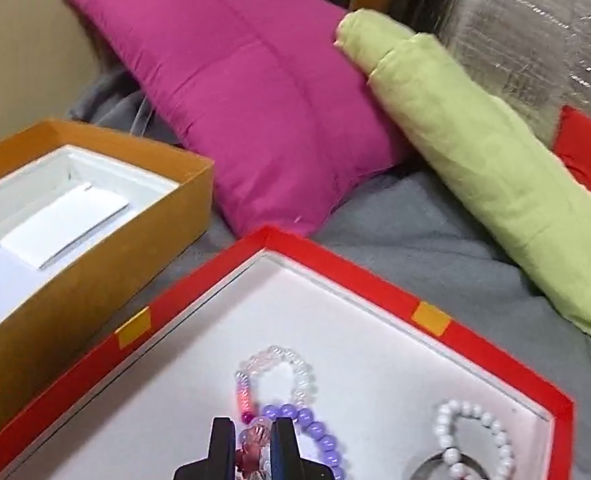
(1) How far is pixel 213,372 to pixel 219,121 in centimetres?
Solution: About 21.2 centimeters.
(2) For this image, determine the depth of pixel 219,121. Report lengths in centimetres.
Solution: About 33.4 centimeters.
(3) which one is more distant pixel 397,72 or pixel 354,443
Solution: Pixel 397,72.
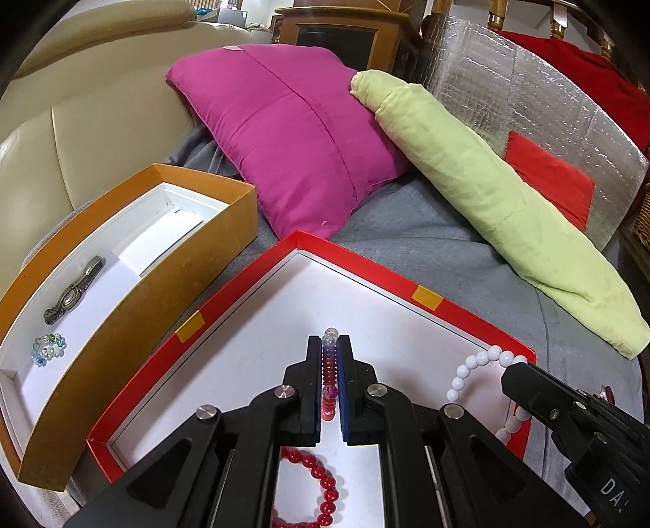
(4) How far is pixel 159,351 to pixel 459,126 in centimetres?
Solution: About 42.5 centimeters.
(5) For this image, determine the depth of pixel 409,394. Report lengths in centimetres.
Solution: About 16.5 centimeters.
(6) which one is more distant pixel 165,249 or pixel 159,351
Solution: Pixel 165,249.
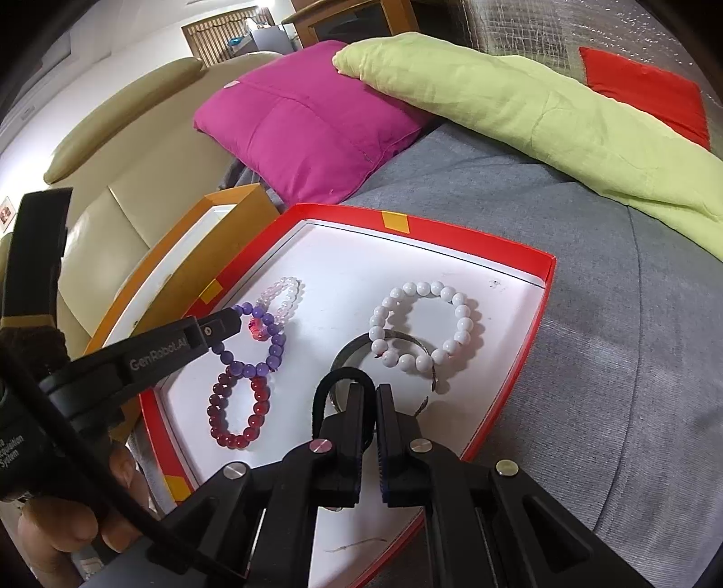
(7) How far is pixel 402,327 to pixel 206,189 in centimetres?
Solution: About 47.3 centimeters.
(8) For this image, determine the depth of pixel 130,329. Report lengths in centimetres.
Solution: About 30.9 centimeters.
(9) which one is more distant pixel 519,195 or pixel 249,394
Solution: Pixel 519,195.
